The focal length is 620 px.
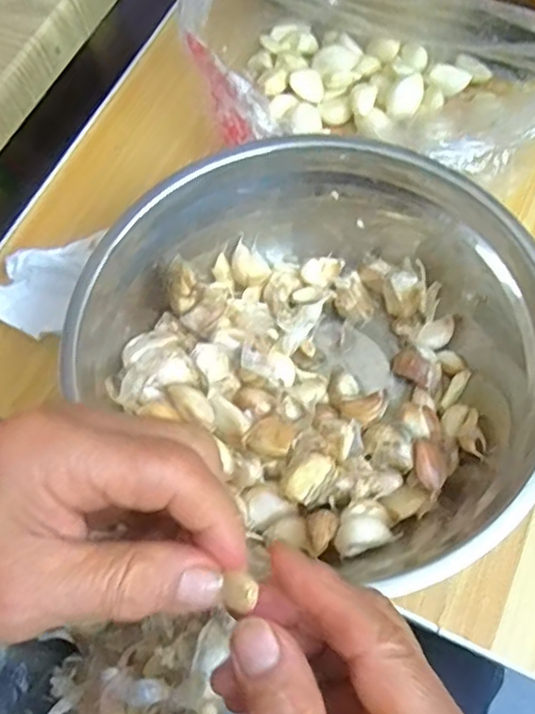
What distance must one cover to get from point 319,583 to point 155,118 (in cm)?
38.2

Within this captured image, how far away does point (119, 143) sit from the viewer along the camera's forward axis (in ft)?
1.53

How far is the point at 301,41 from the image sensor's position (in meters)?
0.48

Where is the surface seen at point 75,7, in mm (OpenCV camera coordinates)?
(-151, -276, 519)

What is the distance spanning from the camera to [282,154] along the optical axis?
368 millimetres

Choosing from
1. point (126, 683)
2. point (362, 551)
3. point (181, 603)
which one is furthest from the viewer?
point (126, 683)

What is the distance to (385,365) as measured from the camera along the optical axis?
0.39 metres

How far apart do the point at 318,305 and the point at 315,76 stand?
0.18 metres

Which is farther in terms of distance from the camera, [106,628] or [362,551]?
[106,628]

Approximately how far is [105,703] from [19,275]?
0.892 ft

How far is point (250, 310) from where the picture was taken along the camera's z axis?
0.37m

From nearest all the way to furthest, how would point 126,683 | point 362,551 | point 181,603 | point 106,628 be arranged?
point 181,603 → point 362,551 → point 126,683 → point 106,628

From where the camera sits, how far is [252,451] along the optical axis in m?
0.34

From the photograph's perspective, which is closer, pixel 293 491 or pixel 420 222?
pixel 293 491

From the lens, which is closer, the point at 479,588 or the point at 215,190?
the point at 479,588

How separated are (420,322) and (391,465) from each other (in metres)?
0.10

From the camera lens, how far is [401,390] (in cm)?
38.2

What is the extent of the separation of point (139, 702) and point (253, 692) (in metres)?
0.20

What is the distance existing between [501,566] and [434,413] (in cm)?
9.3

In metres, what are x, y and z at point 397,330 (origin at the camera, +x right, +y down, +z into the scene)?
(0.081, -0.016, 0.390)

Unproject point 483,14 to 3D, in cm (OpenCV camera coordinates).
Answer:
(12.7, -20.0, 37.6)

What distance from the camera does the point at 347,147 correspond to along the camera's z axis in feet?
1.20

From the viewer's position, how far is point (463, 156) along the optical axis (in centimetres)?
39.0
